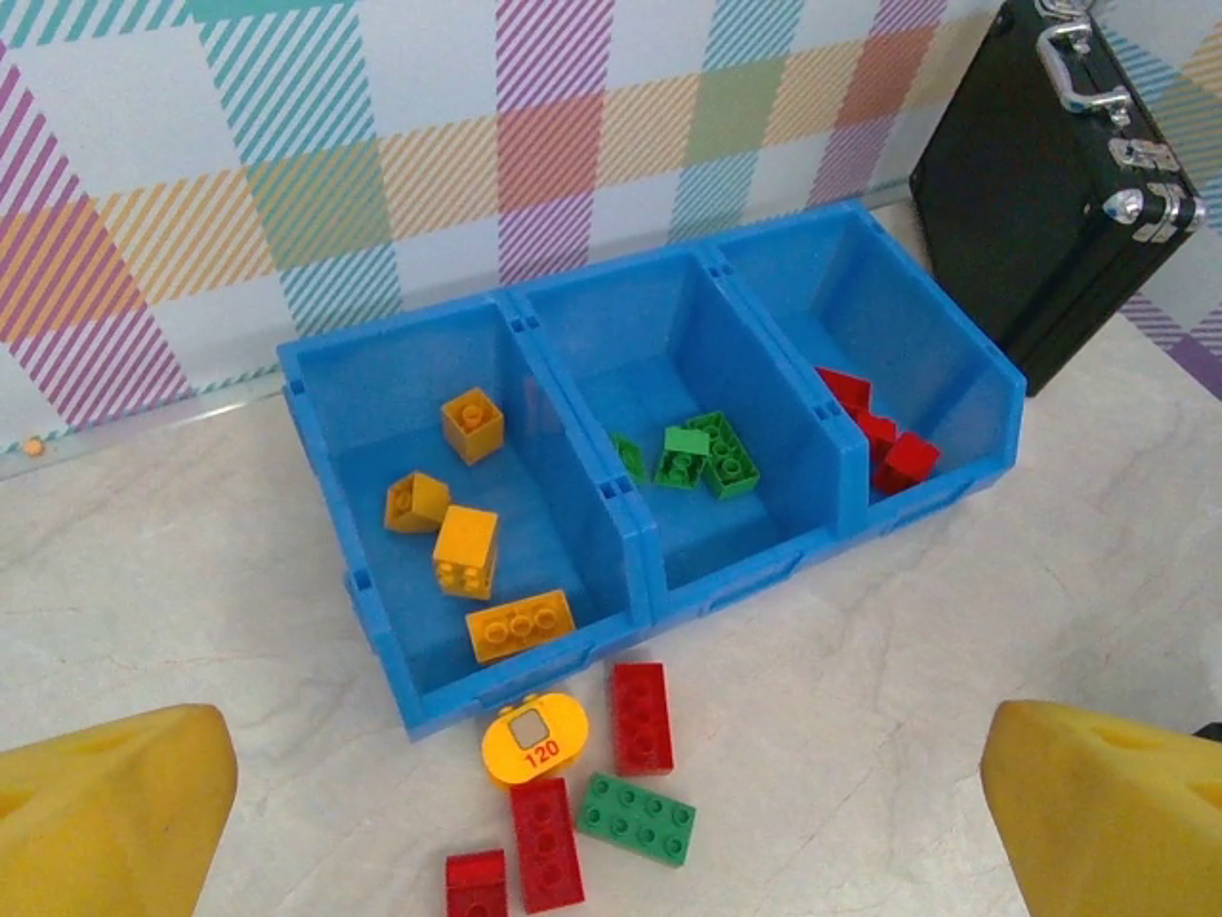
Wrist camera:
The estimate for the length of the green lego at 621,812 is 63 mm.
The green lego at 621,812 is approximately 32 mm in width.
From where the picture was taken, the bright blue three-compartment plastic tray is about 608 mm away.
